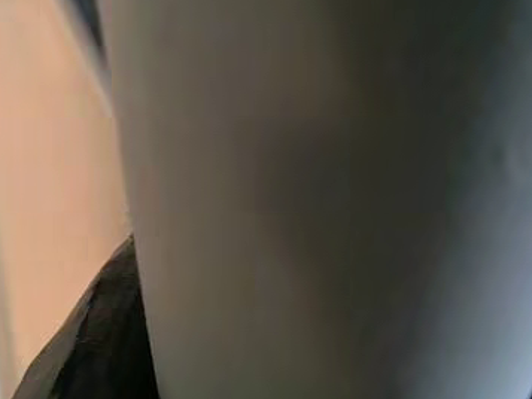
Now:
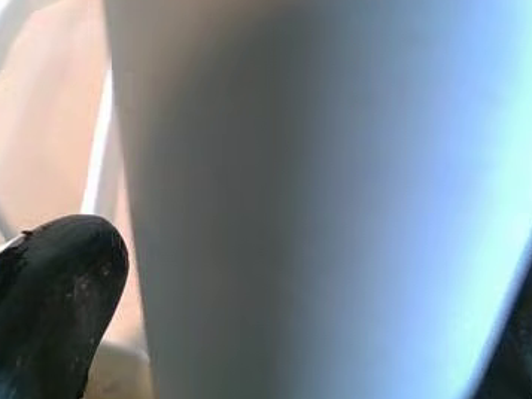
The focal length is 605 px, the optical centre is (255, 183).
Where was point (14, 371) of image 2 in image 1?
on the gripper
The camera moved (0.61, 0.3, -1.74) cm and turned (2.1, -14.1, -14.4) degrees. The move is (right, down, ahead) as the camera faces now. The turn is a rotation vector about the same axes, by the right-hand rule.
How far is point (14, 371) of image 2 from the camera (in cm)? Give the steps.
Match in image 1: it moves with the camera, so can't triangulate
Depth ≈ 6.4 cm
